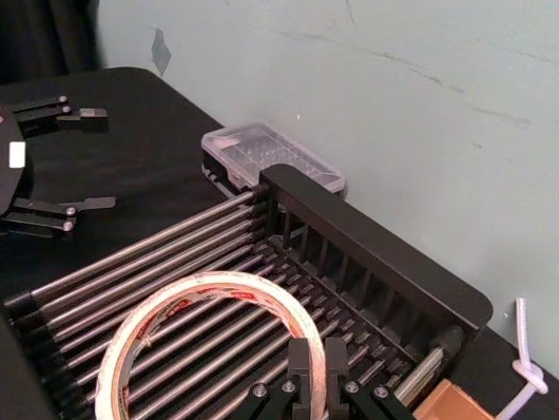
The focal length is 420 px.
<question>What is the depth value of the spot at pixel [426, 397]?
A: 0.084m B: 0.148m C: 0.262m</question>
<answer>C</answer>
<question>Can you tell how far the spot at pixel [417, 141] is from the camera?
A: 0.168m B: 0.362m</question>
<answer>B</answer>
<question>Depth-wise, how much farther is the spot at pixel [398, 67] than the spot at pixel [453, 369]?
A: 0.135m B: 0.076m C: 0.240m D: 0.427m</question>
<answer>B</answer>
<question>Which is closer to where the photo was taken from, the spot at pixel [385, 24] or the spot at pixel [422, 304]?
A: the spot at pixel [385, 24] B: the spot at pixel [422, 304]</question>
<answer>B</answer>
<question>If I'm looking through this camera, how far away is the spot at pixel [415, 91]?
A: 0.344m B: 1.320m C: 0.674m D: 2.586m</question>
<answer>A</answer>
